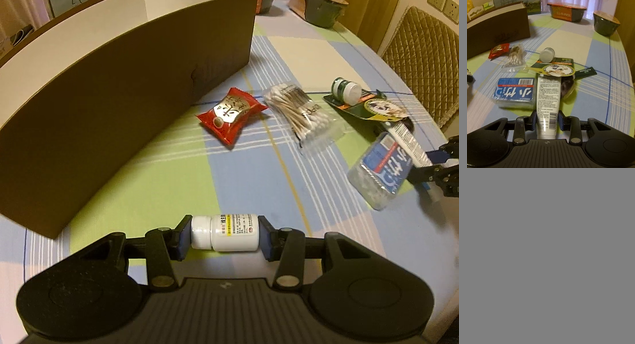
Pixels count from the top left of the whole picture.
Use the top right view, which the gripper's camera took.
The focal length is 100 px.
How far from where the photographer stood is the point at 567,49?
28.0 cm

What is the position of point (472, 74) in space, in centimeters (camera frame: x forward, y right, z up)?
(22.6, -24.2, 3.3)

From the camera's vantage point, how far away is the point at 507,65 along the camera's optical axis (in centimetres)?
22.8

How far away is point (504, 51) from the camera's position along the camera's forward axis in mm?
258

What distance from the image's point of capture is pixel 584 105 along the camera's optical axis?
0.601 ft

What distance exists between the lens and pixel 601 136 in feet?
0.18

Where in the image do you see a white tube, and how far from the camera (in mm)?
[547, 103], 134 mm

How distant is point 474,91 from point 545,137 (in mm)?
213

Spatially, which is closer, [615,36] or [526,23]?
[526,23]

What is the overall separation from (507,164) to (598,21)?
1.529 ft

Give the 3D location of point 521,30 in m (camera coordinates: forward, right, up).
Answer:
(0.284, -0.099, 0.184)

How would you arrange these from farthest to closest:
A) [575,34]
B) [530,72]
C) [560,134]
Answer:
1. [575,34]
2. [530,72]
3. [560,134]

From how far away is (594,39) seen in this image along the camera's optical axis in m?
0.32

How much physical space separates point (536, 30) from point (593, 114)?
0.36 meters

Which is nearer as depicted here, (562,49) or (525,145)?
(525,145)

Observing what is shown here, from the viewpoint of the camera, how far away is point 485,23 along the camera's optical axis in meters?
0.21

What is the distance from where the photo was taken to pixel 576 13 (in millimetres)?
362

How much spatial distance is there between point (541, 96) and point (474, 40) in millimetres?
315
